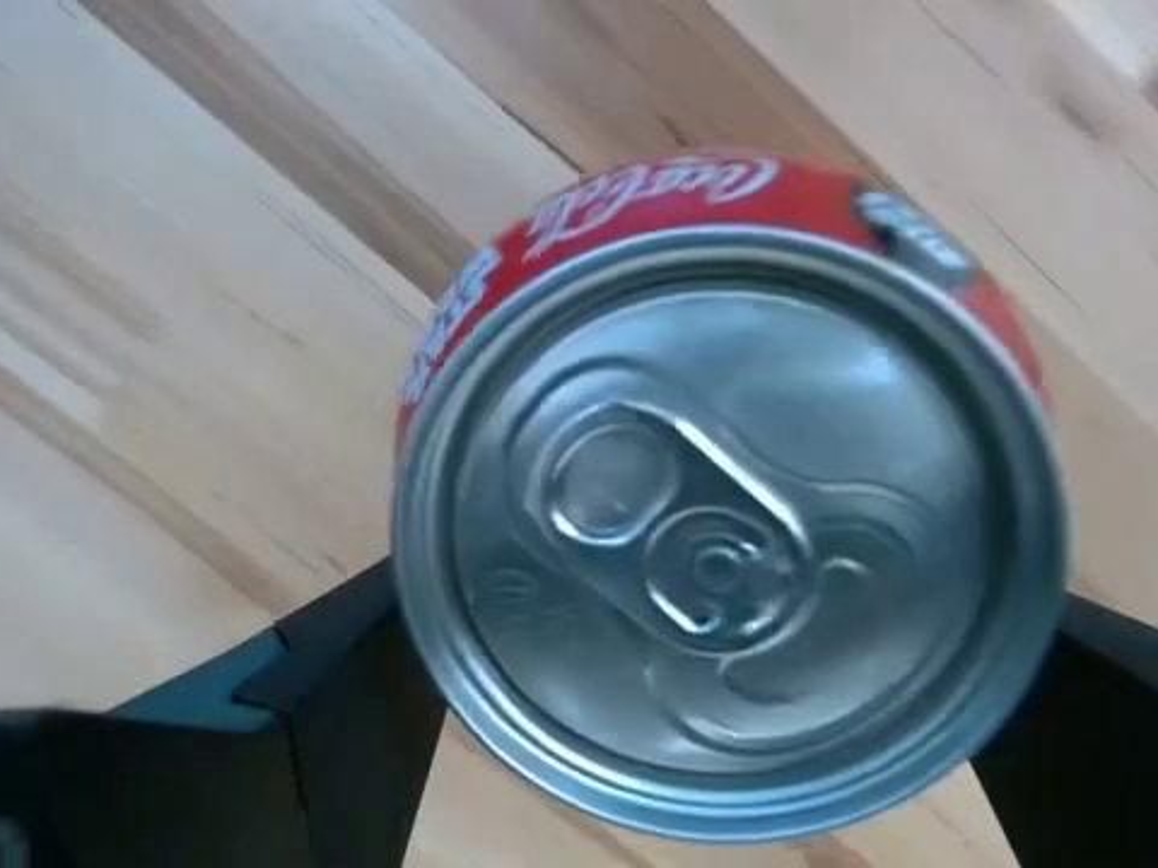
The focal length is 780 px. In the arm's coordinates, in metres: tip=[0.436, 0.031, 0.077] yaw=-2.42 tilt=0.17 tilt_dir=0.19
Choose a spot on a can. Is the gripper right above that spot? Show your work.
Can: pixel (732, 514)
Where the gripper would land: (704, 568)
Gap right in the image ≈ 0.004 m
Gap up in the image ≈ 0.019 m
Image right, in the arm's axes = (cos(yaw), sin(yaw)) = (cos(-2.42), sin(-2.42)) = (-0.751, -0.661)
Image up, in the arm's axes = (-sin(yaw), cos(yaw)) = (0.661, -0.751)
Move = gap right · image right + gap up · image up = 0.004 · (-0.751, -0.661) + 0.019 · (0.661, -0.751) = (0.010, -0.017) m
New position = tip + move = (0.436, 0.031) + (0.010, -0.017) = (0.446, 0.014) m
Distance to move = √(0.010² + (-0.017)²) = 0.01972 m
Lined up (within 0.02 m)? 0.01972 < 0.02, so yes
